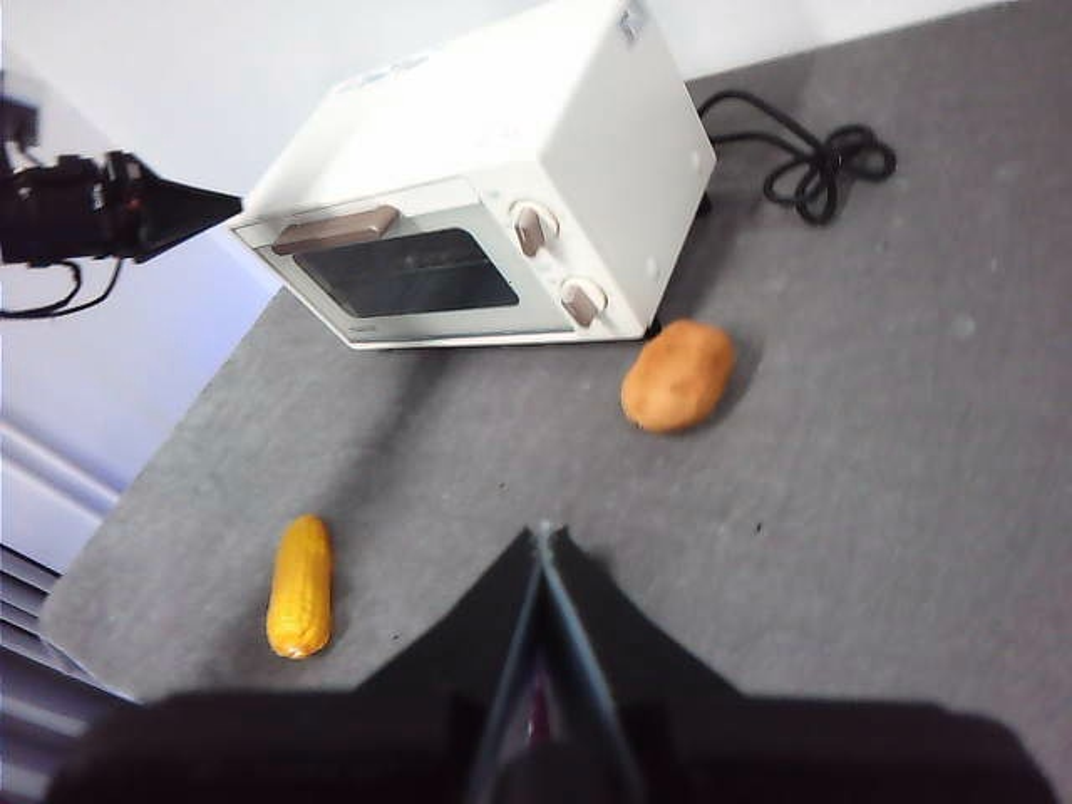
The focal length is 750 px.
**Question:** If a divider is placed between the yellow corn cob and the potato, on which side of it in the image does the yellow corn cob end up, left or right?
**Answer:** left

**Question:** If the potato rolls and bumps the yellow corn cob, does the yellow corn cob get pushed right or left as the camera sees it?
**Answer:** left

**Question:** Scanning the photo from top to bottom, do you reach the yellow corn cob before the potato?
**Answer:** no

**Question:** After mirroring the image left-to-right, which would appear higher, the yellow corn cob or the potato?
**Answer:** the potato

